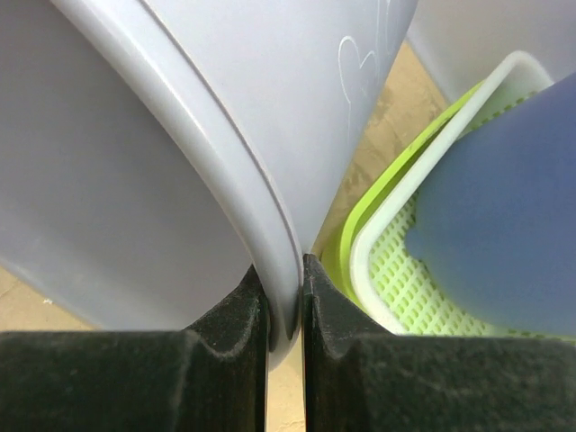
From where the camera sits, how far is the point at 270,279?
10.4 centimetres

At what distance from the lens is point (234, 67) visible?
89mm

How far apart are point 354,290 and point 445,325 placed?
19.1 centimetres

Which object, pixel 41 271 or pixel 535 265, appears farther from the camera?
pixel 535 265

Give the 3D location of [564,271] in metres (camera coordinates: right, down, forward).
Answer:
(0.194, 0.039, 0.268)

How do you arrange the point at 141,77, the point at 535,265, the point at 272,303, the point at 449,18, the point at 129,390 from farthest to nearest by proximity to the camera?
1. the point at 449,18
2. the point at 535,265
3. the point at 272,303
4. the point at 141,77
5. the point at 129,390

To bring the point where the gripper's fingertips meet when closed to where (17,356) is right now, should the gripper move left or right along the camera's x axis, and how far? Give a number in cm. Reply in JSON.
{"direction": "left", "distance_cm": 2.3}

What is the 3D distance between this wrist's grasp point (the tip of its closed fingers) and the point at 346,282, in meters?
0.142

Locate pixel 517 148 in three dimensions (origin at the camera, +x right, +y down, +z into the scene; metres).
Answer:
(0.182, -0.054, 0.306)

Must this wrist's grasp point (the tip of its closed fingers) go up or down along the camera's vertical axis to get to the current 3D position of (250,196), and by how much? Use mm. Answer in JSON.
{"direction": "up", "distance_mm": 22}

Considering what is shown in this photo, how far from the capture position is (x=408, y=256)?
40.2 centimetres

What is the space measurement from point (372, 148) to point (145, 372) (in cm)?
41.8

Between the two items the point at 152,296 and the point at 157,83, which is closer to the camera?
the point at 157,83

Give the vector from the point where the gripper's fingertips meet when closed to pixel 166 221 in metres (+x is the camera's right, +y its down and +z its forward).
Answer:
(-0.072, -0.014, 0.086)

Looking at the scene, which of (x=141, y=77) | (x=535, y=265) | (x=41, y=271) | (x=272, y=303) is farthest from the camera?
(x=535, y=265)

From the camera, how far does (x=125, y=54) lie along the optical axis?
0.235 feet

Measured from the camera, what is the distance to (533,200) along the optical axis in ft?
0.911

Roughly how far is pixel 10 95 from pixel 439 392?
222mm

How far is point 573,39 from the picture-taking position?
1.282ft

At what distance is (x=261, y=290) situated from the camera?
0.348 feet

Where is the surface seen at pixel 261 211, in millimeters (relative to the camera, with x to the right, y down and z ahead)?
(-6, -1, 95)

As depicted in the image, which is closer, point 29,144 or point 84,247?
point 29,144

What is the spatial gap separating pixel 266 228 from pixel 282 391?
27.0 cm

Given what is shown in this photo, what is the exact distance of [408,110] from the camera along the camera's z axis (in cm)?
46.6

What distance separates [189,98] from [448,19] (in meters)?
0.496

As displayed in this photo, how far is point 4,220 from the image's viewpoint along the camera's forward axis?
23.1 centimetres

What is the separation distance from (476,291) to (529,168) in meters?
0.122
